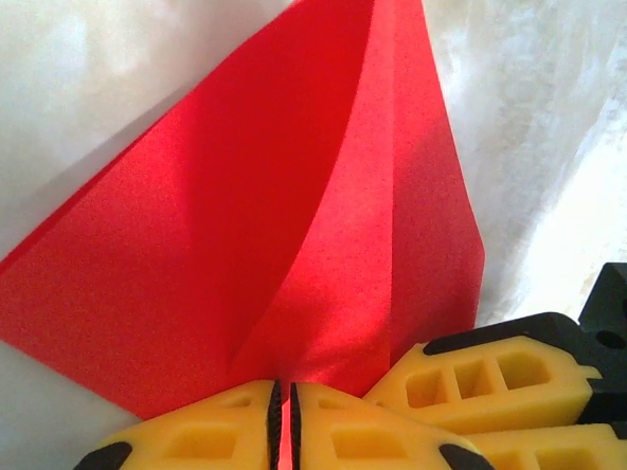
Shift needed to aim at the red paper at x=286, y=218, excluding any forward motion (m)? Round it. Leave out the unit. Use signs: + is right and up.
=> (0.00, 0.04)
